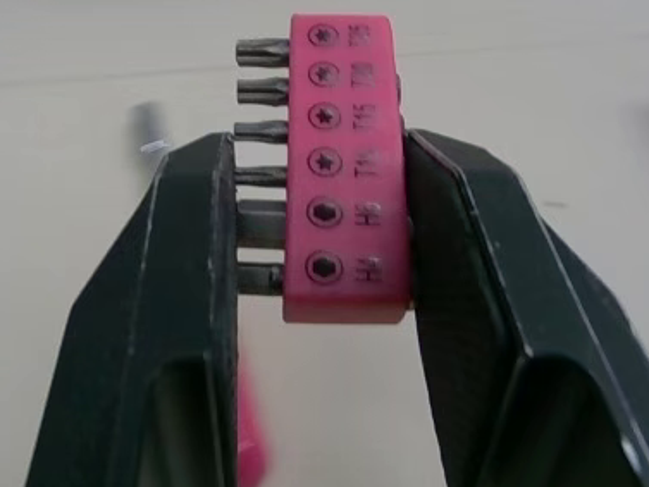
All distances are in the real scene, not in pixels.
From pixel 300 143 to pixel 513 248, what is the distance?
0.113 ft

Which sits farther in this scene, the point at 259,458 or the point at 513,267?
the point at 259,458

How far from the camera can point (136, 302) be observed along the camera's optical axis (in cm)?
6.2

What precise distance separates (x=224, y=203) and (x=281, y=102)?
3.0 cm

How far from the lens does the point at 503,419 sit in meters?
0.06

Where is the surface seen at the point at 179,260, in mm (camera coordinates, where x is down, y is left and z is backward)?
(2, 14, -65)

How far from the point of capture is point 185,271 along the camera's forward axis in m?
0.06

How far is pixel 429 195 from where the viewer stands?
0.260 ft

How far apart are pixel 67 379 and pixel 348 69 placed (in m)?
0.06

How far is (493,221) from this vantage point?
2.68 inches

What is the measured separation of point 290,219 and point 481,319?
3.0cm

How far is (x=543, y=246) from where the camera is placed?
0.07 metres

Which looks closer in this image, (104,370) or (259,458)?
(104,370)

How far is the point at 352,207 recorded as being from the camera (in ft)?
0.28

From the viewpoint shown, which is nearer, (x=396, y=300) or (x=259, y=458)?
(x=396, y=300)

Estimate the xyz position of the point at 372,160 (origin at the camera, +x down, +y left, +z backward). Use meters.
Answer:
(-0.011, -0.006, -0.089)

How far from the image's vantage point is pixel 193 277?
6.3 cm

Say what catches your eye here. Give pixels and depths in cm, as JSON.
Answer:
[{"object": "pink bit holder", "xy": [346, 172], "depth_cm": 8.8}]
